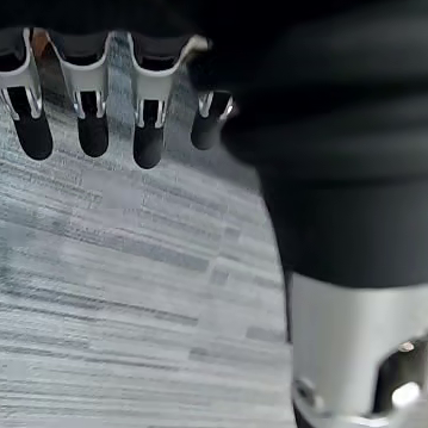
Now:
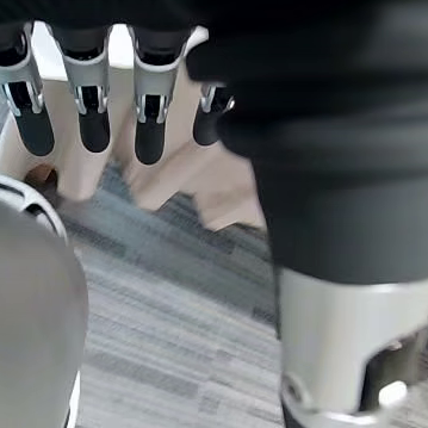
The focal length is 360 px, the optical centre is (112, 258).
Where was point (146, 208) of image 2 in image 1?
hidden
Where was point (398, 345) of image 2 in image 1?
on the gripper
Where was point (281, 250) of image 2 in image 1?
on the gripper
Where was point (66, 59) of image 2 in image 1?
on the gripper
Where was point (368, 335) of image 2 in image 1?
on the gripper
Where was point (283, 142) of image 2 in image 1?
on the gripper
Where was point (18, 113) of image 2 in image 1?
on the gripper
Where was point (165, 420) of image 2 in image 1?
[164, 282]
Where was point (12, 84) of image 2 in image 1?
on the gripper
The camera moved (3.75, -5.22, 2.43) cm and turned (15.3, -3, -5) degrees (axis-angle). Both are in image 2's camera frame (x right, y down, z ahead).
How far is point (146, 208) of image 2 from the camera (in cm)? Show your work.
Same point in image 1: hidden, so can't triangulate
Depth by eye ~ 76.0 cm
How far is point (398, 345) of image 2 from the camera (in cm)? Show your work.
Same point in image 1: it moves with the camera, so can't triangulate
Depth by eye ~ 7.5 cm
